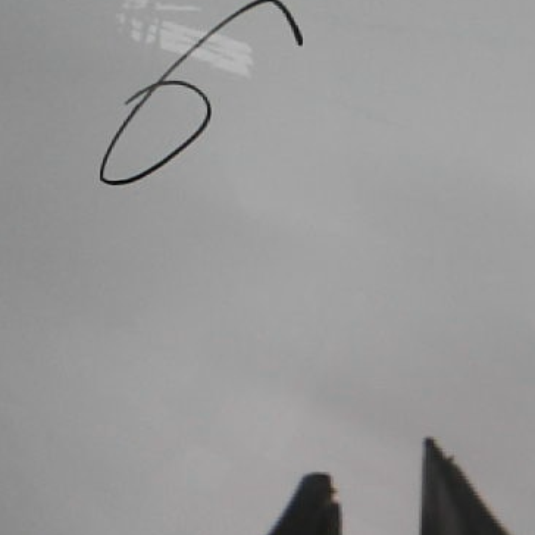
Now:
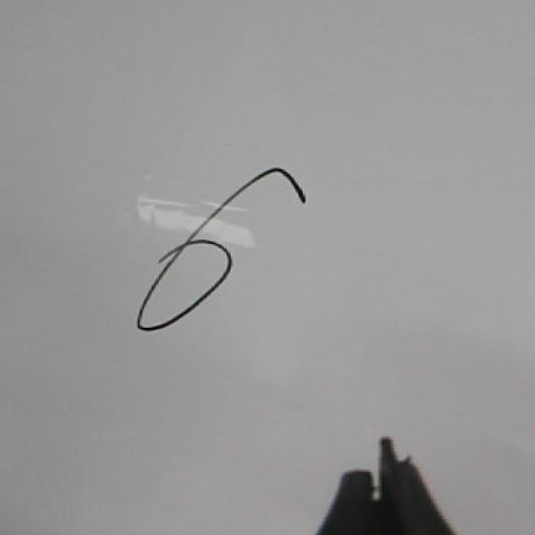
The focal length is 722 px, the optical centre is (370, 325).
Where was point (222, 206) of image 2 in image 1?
[205, 37]
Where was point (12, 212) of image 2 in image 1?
out of view
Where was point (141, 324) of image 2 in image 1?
[105, 176]
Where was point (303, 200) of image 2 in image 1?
[299, 41]
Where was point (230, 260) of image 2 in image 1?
[208, 110]
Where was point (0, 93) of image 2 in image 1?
out of view
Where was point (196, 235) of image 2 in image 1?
[170, 74]
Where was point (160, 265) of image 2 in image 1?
[128, 107]
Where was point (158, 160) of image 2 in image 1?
out of view
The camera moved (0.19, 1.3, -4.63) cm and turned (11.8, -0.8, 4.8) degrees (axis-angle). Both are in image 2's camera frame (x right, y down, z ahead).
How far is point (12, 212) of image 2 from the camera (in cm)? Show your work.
Match in image 1: out of view, so can't triangulate
Depth ≈ 44.4 cm
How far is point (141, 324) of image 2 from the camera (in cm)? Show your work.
Match in image 1: (105, 176)
Lens distortion: small
With the camera's turn undone = (105, 176) rotated by (-11.8, 0.8, -4.8) degrees = (116, 349)
Disparity in x = 116 - 141 = -25 px
Pixels from centre = 116 - 370 = -254 px
Depth = (focal length × move right - pixels from centre × move ahead) / disparity = (722 × 0.19 - (-254) × (-4.63)) / (-25) = (137.18 - 1176.02) / (-25) = -1038.84 / (-25) = 41.6 cm
